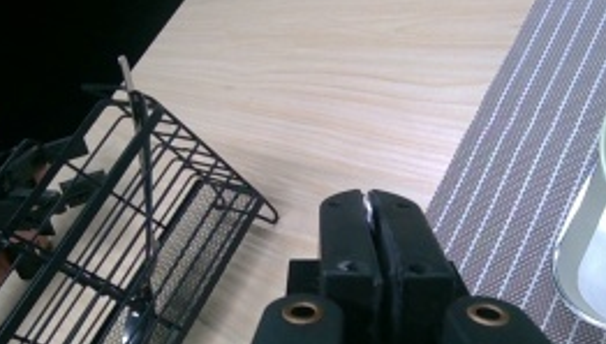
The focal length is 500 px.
The photo places the spot at column 345, row 12 at a depth of 18.9 inches.
In the comparison between the spot at column 72, row 63 and the spot at column 440, row 236, the closer to the camera is the spot at column 440, row 236.
Relative to the camera, the spot at column 313, row 213 sits at a depth of 14.1 inches.
